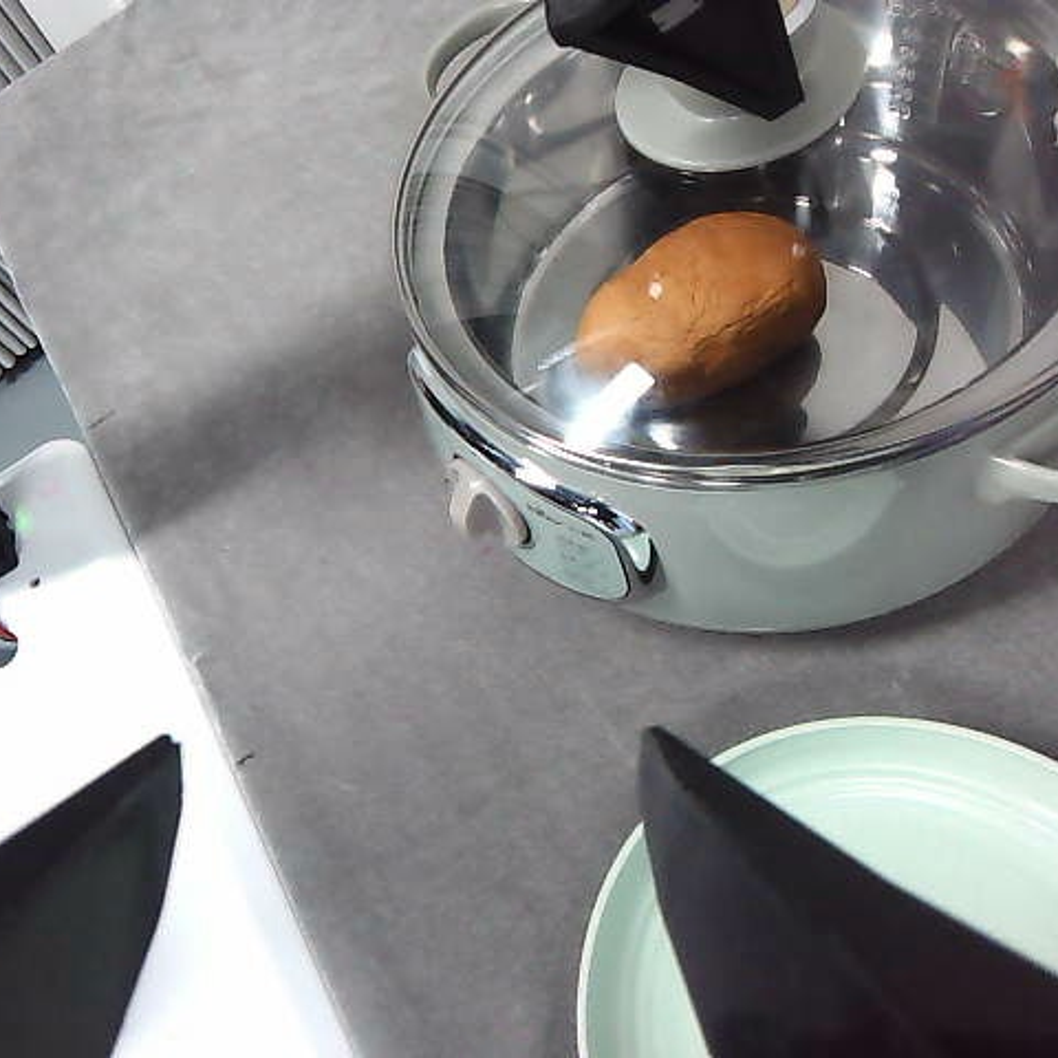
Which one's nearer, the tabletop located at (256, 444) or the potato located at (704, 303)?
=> The potato is closer to the camera.
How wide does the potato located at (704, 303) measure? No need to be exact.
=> I'd estimate 0.08 m.
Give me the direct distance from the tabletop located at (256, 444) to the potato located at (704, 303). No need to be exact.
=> 0.25 m or so.
